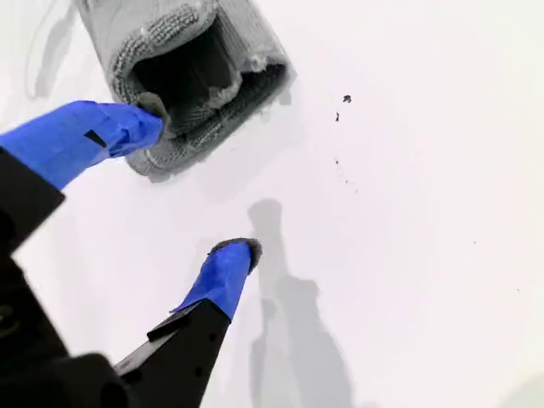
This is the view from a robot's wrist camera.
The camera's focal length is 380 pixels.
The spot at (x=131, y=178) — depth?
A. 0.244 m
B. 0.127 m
A. 0.244 m
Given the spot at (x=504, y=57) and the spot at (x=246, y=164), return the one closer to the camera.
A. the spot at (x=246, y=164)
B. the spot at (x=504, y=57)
B. the spot at (x=504, y=57)
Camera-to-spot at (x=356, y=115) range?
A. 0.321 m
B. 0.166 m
B. 0.166 m
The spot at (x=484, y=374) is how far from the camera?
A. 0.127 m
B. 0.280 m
A. 0.127 m
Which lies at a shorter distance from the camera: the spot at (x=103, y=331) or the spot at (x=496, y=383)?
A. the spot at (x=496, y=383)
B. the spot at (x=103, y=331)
A. the spot at (x=496, y=383)
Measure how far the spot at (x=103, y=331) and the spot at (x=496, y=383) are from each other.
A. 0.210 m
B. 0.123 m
A. 0.210 m
